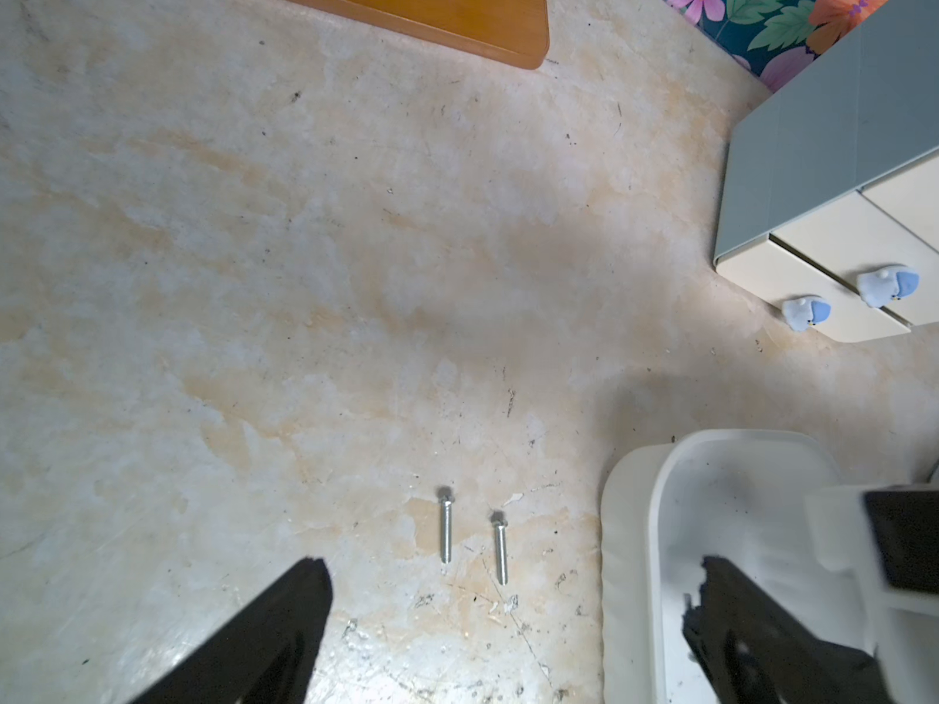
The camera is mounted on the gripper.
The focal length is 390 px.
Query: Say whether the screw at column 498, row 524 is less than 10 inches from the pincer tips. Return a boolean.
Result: True
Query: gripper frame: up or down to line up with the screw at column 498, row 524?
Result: Down
